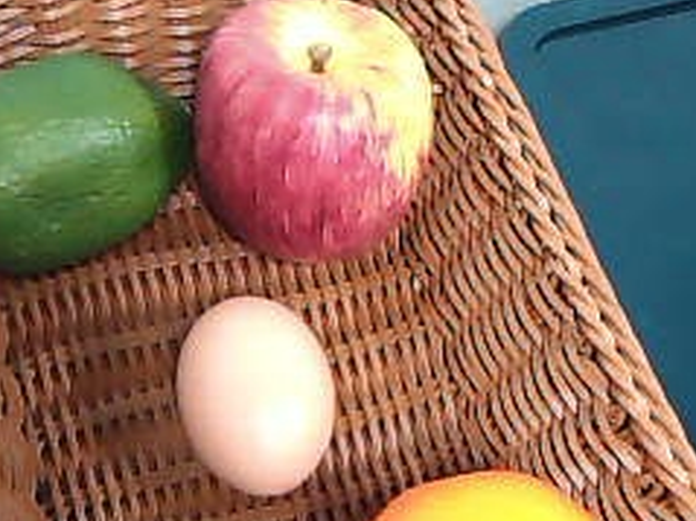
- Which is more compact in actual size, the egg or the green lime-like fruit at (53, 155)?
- the egg
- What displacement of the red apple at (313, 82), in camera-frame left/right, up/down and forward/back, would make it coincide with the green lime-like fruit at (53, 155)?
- left 7.2 cm, down 2.0 cm, forward 0.3 cm
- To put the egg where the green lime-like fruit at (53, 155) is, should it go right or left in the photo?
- left
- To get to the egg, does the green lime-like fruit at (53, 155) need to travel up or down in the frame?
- down
